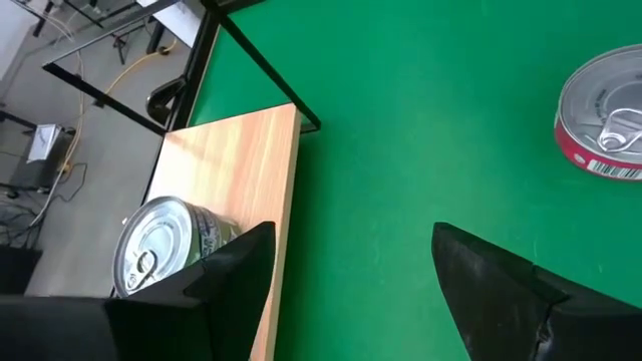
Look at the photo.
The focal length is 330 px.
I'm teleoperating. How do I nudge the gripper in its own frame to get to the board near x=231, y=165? 4.2 inches to the left, 1.6 inches down and 8.7 inches forward
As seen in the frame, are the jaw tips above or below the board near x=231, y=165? Below
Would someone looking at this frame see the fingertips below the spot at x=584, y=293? No
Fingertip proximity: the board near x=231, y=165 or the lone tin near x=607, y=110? The lone tin
